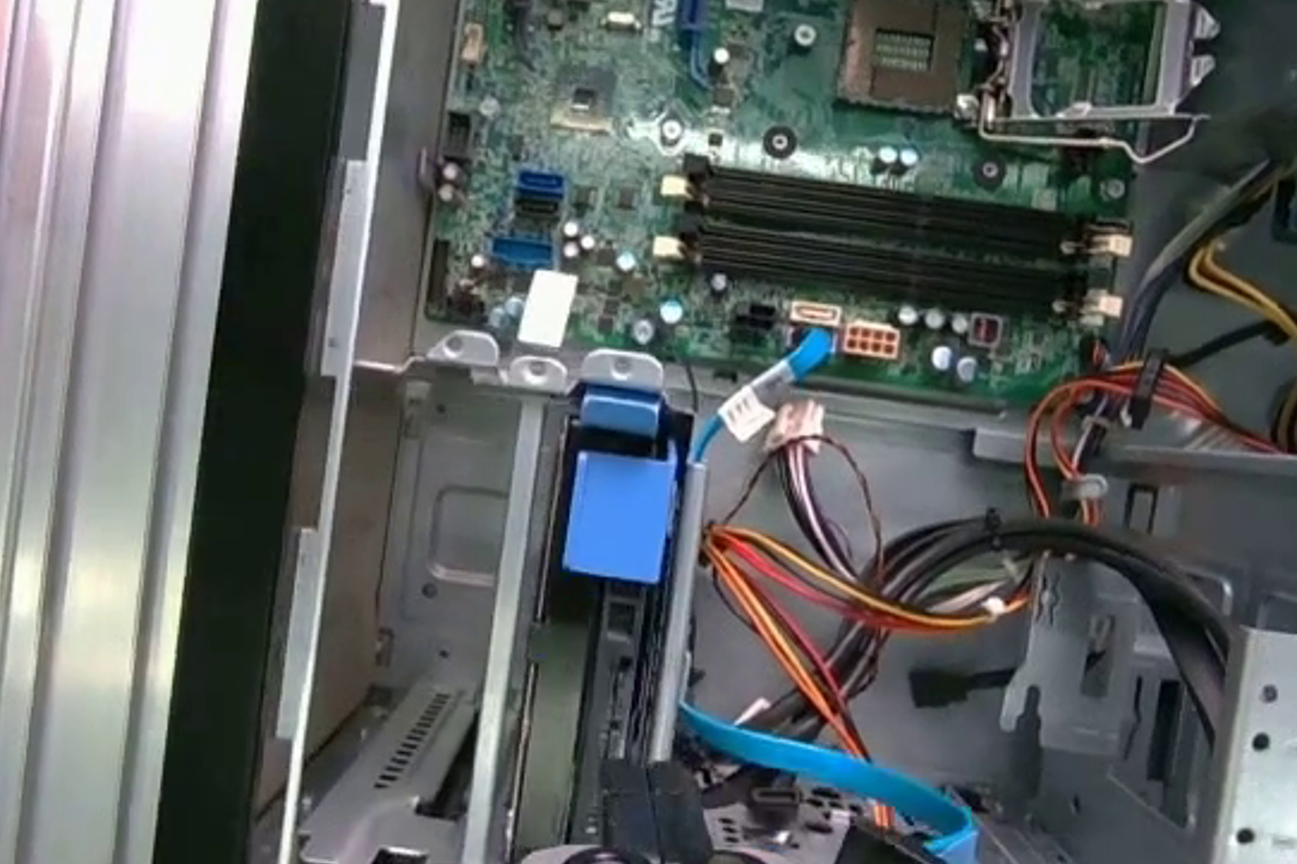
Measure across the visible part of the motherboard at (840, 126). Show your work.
True size ≈ 24.0 cm
Opposite edges: (443, 126), (1137, 126)
Size in the image = 1137 − 443 = 694 px
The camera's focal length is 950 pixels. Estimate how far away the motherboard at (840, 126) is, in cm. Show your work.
Distance from the camera = focal length × true size ÷ size in the image = 950 × 24.0 ÷ 694 = 32.9 cm
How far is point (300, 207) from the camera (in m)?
0.19
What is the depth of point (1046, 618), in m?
0.30
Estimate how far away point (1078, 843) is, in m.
0.31
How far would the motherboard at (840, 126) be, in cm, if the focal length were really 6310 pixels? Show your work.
Distance from the camera = focal length × true size ÷ size in the image = 6310 × 24.0 ÷ 694 = 218.2 cm
